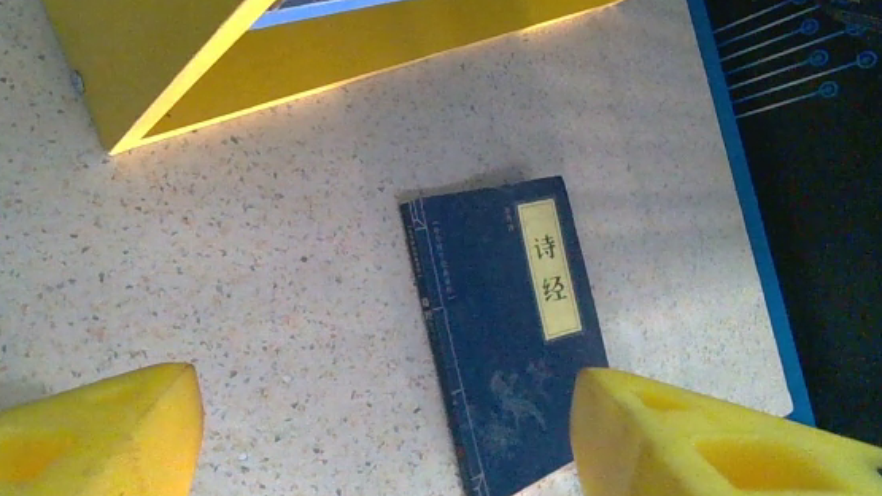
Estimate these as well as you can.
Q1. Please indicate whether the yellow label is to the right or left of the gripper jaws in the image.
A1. Right

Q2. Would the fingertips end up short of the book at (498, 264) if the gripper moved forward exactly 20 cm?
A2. Yes

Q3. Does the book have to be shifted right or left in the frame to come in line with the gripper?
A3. Left

